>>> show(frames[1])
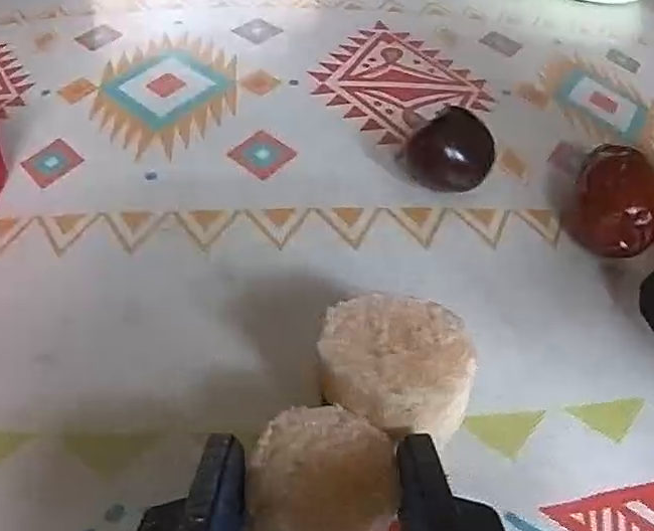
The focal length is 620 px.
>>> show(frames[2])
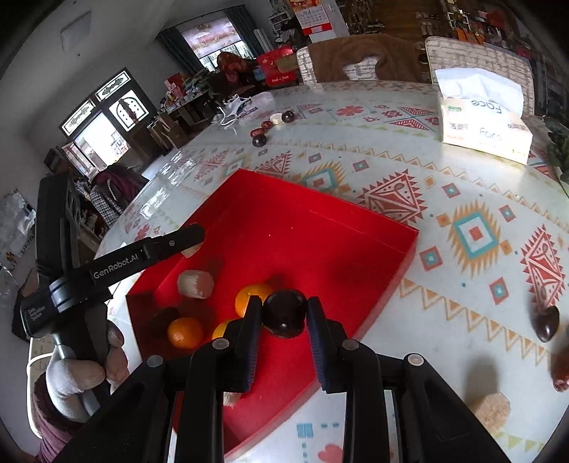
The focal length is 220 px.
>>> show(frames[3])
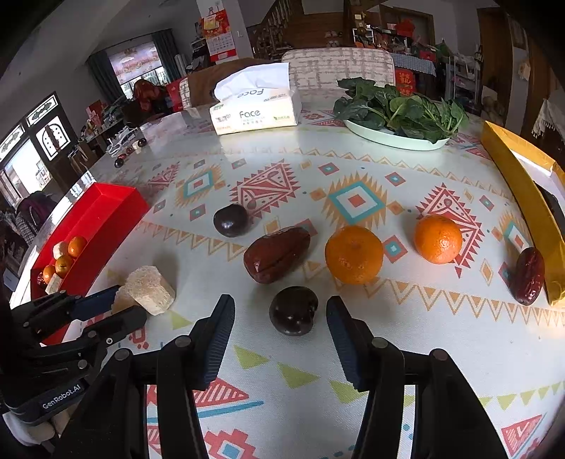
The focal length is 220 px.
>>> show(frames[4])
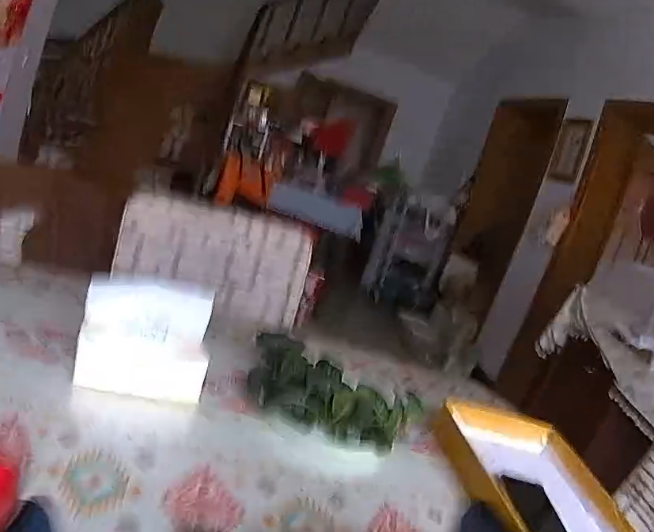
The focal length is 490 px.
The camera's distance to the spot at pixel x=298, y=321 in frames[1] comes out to 155 millimeters.
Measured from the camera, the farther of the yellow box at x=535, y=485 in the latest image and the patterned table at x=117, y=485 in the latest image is the yellow box.
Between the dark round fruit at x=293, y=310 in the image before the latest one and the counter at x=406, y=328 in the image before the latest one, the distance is 70 millimeters.
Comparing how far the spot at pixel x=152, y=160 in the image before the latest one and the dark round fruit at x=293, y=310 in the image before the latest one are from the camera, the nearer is the dark round fruit at x=293, y=310 in the image before the latest one.
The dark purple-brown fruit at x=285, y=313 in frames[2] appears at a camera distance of 104 millimeters.
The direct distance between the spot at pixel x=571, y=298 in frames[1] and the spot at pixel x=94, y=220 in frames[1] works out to 140 millimeters.
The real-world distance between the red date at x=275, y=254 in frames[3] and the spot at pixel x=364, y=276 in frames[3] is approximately 52 millimeters.
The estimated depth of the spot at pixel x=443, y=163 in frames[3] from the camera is 192 millimeters.
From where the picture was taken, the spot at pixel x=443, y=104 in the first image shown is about 228 millimeters away.
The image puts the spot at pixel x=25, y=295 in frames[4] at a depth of 576 millimeters.
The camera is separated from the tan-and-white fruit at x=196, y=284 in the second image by 197 millimeters.
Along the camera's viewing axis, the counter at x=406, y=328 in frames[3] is 106 millimeters out.
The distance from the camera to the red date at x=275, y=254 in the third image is 126 millimeters.
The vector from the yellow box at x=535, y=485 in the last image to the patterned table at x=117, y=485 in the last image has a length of 502 millimeters.
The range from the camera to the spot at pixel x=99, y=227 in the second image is 2326 millimeters.
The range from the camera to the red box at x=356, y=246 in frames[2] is 178 millimeters.
